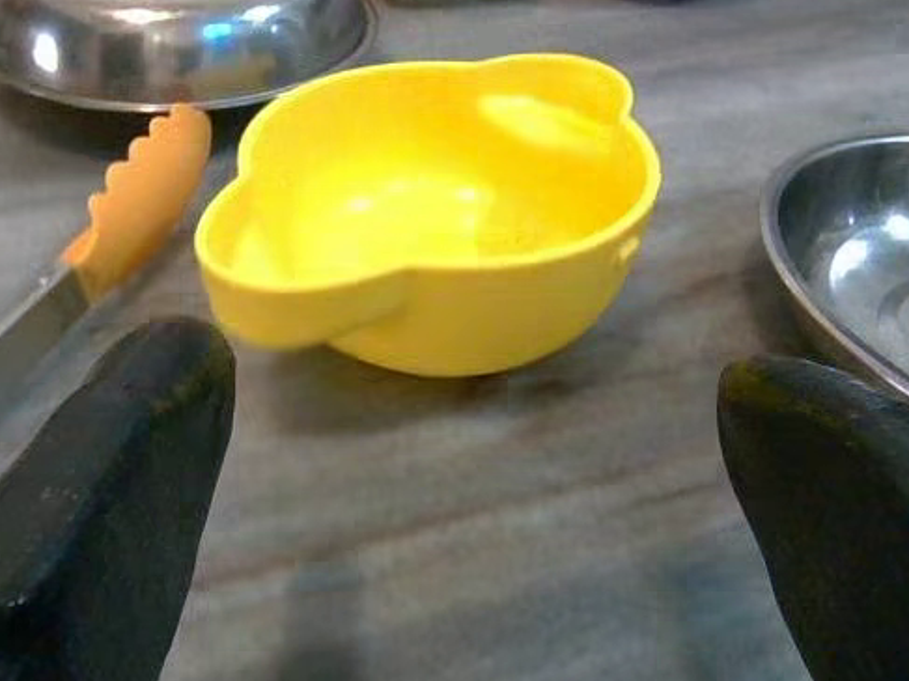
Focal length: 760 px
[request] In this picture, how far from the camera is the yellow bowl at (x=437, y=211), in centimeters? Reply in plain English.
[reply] The yellow bowl at (x=437, y=211) sits 23.8 centimeters from the camera.
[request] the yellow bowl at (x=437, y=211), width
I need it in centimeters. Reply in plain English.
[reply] The width of the yellow bowl at (x=437, y=211) is 10.2 centimeters.
